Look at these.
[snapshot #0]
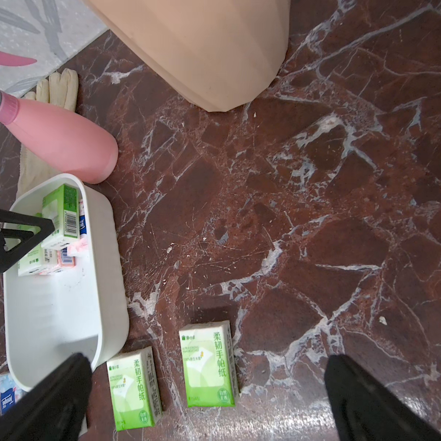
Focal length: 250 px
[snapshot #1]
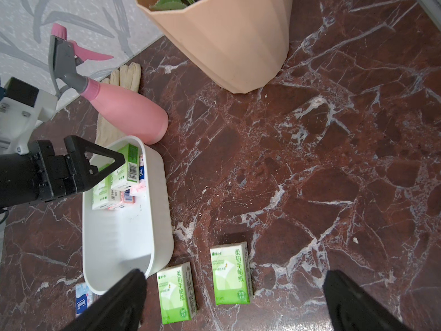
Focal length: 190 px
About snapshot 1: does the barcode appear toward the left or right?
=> left
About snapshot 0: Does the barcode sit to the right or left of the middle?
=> left
